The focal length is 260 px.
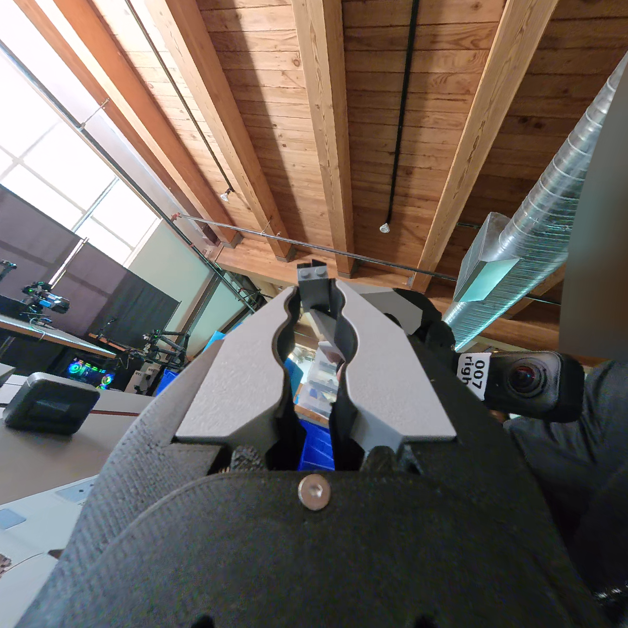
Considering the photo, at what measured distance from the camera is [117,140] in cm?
347.6

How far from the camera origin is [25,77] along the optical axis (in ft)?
8.645

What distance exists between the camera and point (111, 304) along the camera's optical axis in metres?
3.837

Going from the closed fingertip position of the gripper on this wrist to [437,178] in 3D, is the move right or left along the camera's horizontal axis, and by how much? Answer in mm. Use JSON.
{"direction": "right", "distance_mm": 1231}

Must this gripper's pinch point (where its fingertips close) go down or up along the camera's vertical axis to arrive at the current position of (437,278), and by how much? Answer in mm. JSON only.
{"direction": "up", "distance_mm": 542}

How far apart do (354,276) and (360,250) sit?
20.26 inches

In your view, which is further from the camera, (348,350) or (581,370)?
(581,370)

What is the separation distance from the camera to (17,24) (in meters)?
2.425

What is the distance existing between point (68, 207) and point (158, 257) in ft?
4.379

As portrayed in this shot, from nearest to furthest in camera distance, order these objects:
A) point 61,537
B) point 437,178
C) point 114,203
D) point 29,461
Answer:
point 61,537
point 29,461
point 437,178
point 114,203

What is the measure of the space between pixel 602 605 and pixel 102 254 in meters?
4.706

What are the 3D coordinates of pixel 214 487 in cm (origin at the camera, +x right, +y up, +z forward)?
(-1.9, -3.3, 5.1)

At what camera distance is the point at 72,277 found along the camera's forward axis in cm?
332.0

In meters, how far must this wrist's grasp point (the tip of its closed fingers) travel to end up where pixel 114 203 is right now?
4.780

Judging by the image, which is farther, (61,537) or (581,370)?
(61,537)

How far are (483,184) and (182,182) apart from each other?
3.848 m

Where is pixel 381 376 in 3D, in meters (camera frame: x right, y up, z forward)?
(0.020, -0.019, 0.079)

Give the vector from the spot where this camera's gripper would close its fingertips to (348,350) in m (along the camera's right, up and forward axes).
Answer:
(0.014, -0.031, -0.047)

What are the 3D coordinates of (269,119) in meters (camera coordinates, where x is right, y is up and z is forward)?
(-0.467, 2.032, 2.753)

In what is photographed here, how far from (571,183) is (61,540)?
2088mm

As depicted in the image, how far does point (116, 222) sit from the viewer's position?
149.29 inches

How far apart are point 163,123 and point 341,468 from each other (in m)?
4.413

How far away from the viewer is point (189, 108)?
3.017m

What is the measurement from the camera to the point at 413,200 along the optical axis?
296.2 cm

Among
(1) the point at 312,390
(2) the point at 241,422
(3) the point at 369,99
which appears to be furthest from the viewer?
(3) the point at 369,99

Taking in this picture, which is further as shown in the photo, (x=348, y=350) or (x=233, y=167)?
(x=233, y=167)

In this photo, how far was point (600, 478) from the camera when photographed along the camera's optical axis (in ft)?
0.822
